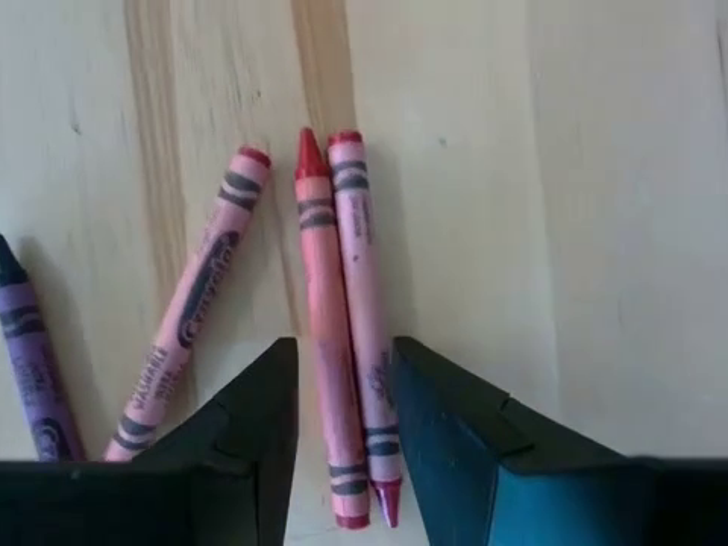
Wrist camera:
1. If this photo were flipped left to right, would the purple crayon at (14, 294) appear to the left or right of the pink crayon at (208, 263)?
Options: right | left
right
2. Working leftmost-first in the camera view, which should be grasped before the other, the red-pink crayon at (313, 184) or the purple crayon at (14, 294)?
Options: the purple crayon | the red-pink crayon
the purple crayon
3. Should the operator aim the camera further left or right to frame the pink crayon at (208, 263) in the middle?
Options: right | left
left
